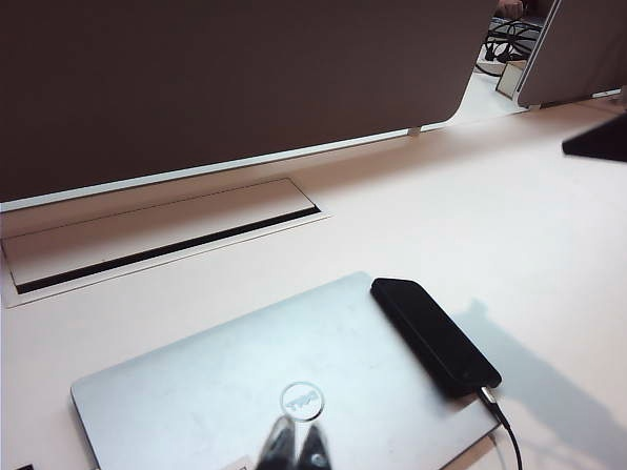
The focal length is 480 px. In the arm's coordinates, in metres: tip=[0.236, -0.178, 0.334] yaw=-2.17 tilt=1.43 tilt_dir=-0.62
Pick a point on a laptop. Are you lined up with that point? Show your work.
Laptop: pixel (179, 417)
Where the gripper would land if it went straight down: below the picture
Offset right in the picture ≈ -0.091 m
Offset up in the picture ≈ 0.179 m
Picture right, in the arm's axes = (cos(yaw), sin(yaw)) = (cos(-2.17), sin(-2.17)) = (-0.564, -0.826)
Picture up, in the arm's axes = (-sin(yaw), cos(yaw)) = (0.826, -0.564)
Move = offset right · picture right + offset up · picture up = -0.091 · (-0.564, -0.826) + 0.179 · (0.826, -0.564) = (0.199, -0.026) m
New position = tip + move = (0.236, -0.178) + (0.199, -0.026) = (0.435, -0.204) m
Distance to move = √(0.199² + (-0.026)²) = 0.201 m
Lined up (within 0.02 m)? 0.201 ≥ 0.02, so no
